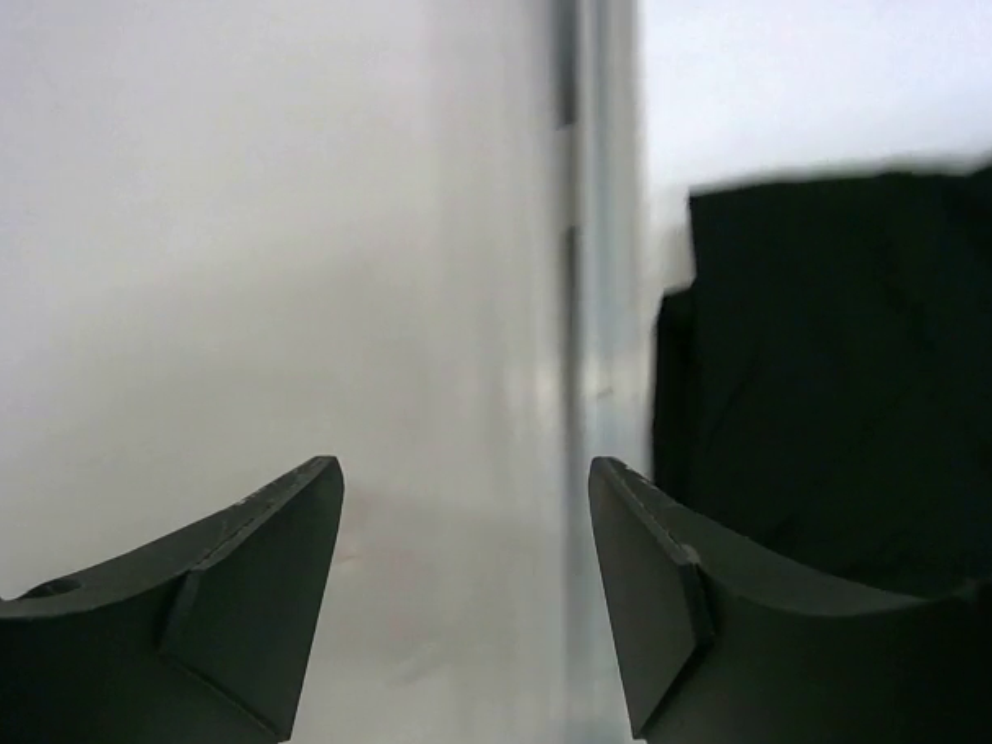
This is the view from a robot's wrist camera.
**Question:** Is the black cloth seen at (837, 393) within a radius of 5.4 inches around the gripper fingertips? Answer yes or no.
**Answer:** no

